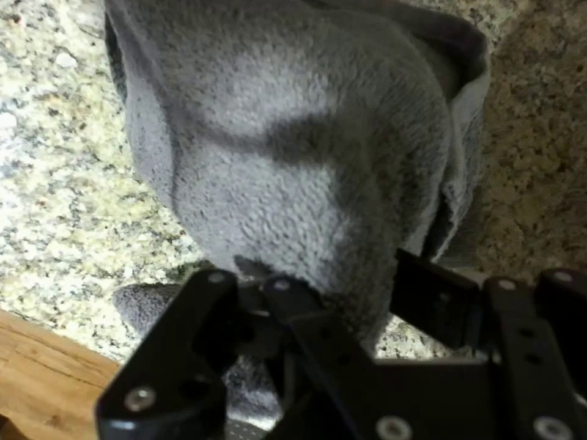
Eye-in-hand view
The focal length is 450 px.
Need depth of point column 236, row 179 from the camera.
A) 8.1 centimeters
B) 14.9 centimeters
Answer: B
Compute the depth of the granite counter seen at column 45, row 244 in camera coordinates.
A) 15.8 centimeters
B) 45.3 centimeters
C) 22.5 centimeters
D) 31.9 centimeters
Answer: D
Guess how far point column 70, row 366 is from the lens.
A) 587.2 centimeters
B) 121.6 centimeters
C) 267.2 centimeters
Answer: B
Which has the larger distance to the camera, point column 534, row 201 or point column 291, row 206?
A) point column 291, row 206
B) point column 534, row 201
Answer: B
From this vantage point, how far off is point column 188, row 296?
A) 2.5 centimeters
B) 11.2 centimeters
C) 6.8 centimeters
D) 4.1 centimeters
Answer: B
Of point column 246, row 344 and point column 498, row 153, which sits deeper in the scene?
A) point column 246, row 344
B) point column 498, row 153
Answer: B
